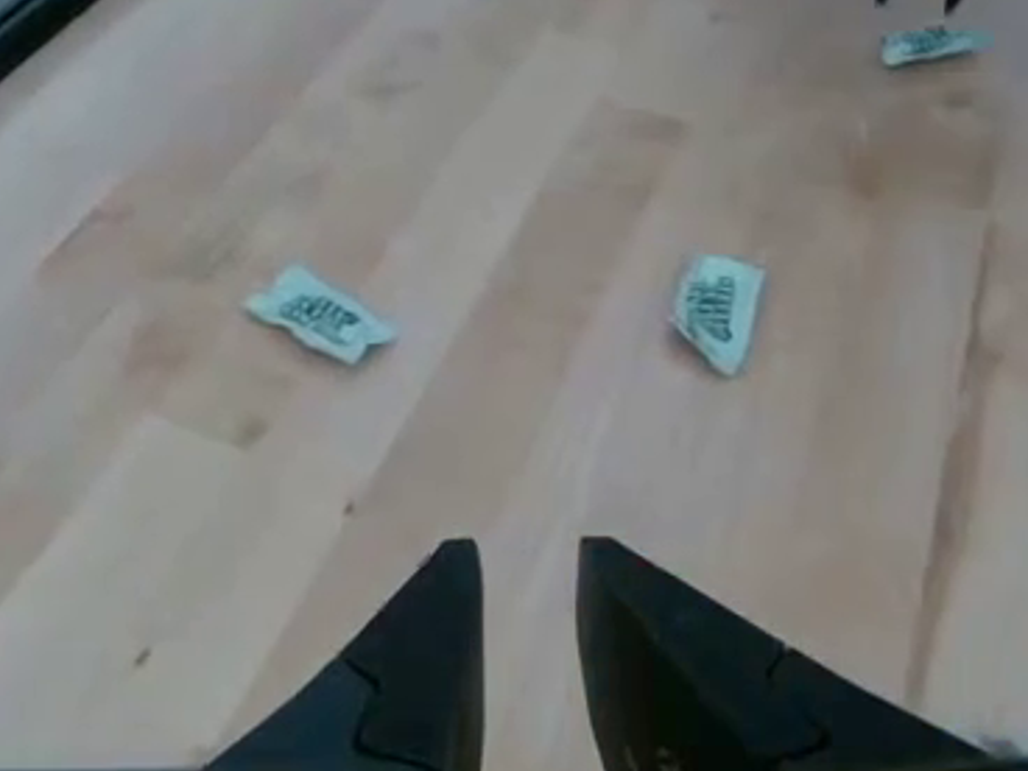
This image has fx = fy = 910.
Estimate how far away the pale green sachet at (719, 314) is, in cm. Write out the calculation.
True size ≈ 3.1 cm
Edge pixels: (673, 304), (752, 322)
Size in pixels = √((752 - 673)² + (322 - 304)²) = 81 px
Distance from the camera = focal length × true size / size in pixels = 910 × 3.1 / 81 = 34.8 cm
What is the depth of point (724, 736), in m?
0.06
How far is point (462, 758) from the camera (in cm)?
7.0
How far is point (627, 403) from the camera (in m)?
0.34
